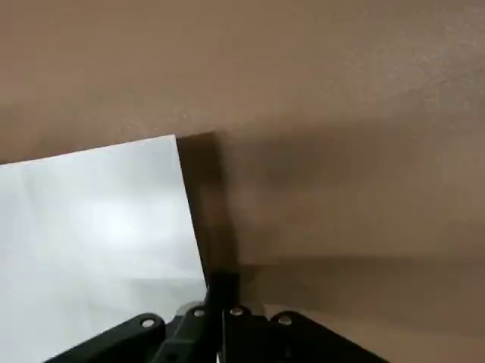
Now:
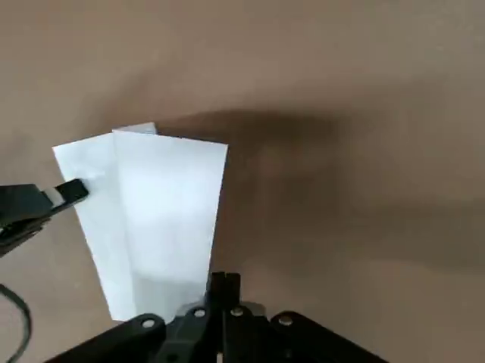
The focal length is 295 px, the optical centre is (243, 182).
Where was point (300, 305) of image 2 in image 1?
out of view
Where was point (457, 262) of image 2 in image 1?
hidden
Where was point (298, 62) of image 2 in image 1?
[156, 112]
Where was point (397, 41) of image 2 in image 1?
[246, 100]
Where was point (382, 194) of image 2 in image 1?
[242, 259]
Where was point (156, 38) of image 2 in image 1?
[15, 69]
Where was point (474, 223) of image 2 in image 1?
[328, 295]
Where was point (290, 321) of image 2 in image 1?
on the gripper
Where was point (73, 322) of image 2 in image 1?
out of view
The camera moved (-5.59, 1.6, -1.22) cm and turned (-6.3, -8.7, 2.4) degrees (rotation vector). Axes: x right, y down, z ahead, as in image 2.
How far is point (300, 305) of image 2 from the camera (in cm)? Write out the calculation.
Same point in image 1: out of view, so can't triangulate
Depth ~ 22.1 cm
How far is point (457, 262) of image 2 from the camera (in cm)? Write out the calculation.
Same point in image 1: hidden, so can't triangulate
Depth ~ 16.2 cm
